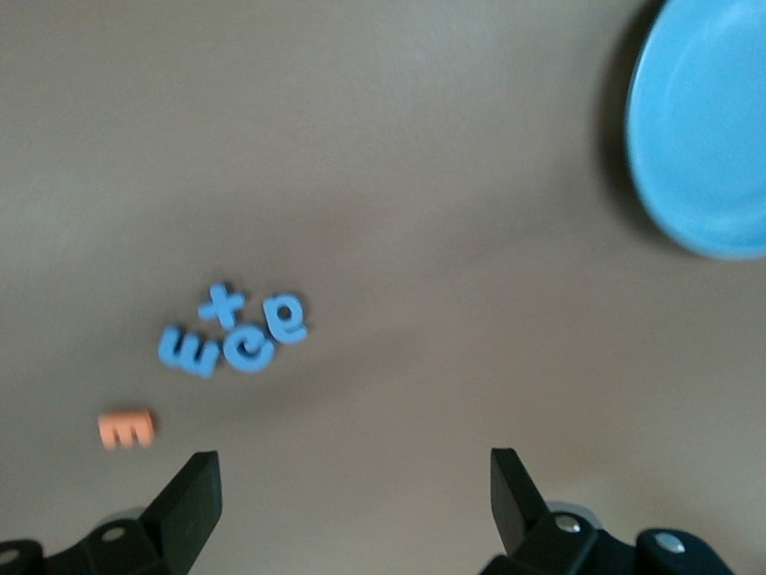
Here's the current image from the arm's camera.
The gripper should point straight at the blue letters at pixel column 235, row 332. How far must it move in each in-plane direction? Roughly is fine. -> 3 inches to the left / 1 inch up
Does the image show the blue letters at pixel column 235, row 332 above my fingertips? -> yes
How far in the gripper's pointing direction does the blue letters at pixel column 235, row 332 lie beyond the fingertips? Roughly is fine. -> about 6 inches
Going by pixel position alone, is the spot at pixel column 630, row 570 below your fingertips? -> yes
